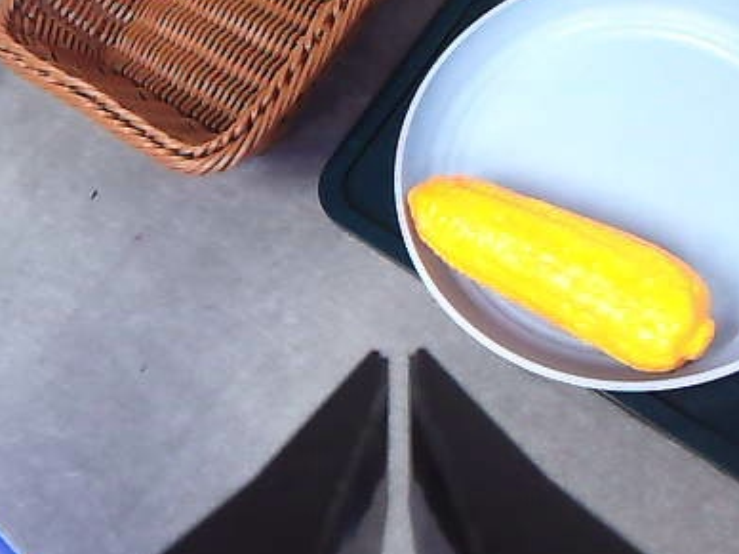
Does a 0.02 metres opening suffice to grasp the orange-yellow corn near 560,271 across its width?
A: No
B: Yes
A: No

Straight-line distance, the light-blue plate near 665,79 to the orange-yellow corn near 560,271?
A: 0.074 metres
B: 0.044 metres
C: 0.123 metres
C: 0.123 metres

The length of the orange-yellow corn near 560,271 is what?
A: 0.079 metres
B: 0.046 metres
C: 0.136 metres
C: 0.136 metres

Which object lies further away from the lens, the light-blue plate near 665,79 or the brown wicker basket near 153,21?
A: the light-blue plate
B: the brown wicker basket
B: the brown wicker basket

